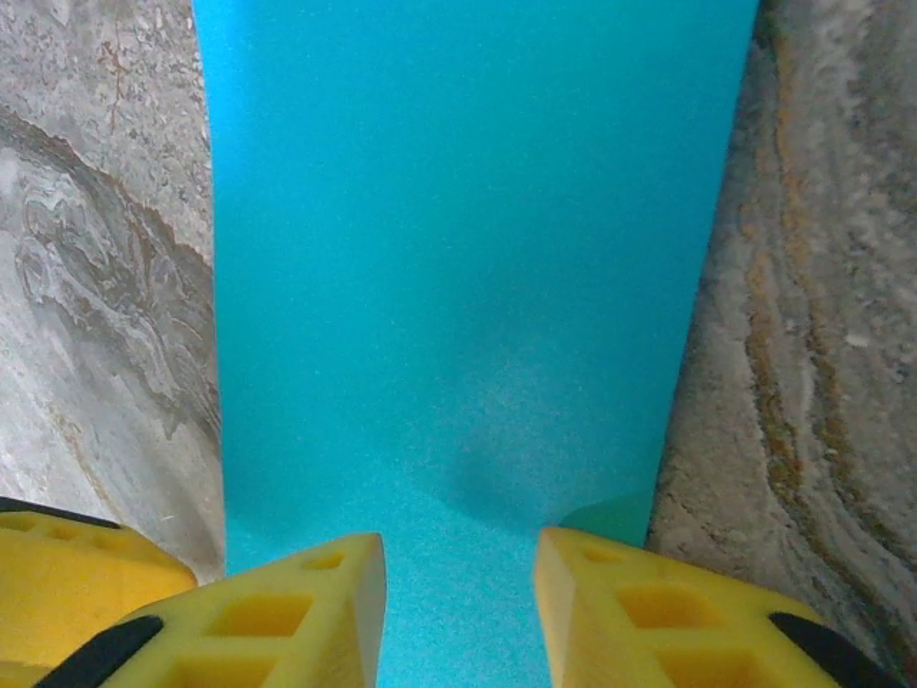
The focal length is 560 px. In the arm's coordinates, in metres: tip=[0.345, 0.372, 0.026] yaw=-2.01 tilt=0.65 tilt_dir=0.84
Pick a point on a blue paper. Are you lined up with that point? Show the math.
Blue paper: at (466, 189)
Spot straight below the gripper: (485, 539)
Gap right in the image ≈ -0.001 m
Gap up in the image ≈ 0.059 m
Image right, in the arm's axes = (cos(yaw), sin(yaw)) = (cos(-2.01), sin(-2.01)) = (-0.425, -0.905)
Image up, in the arm's axes = (-sin(yaw), cos(yaw)) = (0.905, -0.425)
Move = gap right * image right + gap up * image up = -0.001 * (-0.425, -0.905) + 0.059 * (0.905, -0.425) = (0.054, -0.024) m
Target = tip + move = (0.345, 0.372) + (0.054, -0.024) = (0.399, 0.348) m
Length of the move = sqrt(0.054^2 + (-0.024)^2) = 0.059 m
Lined up (within 0.02 m)? 0.059 >= 0.02, so no
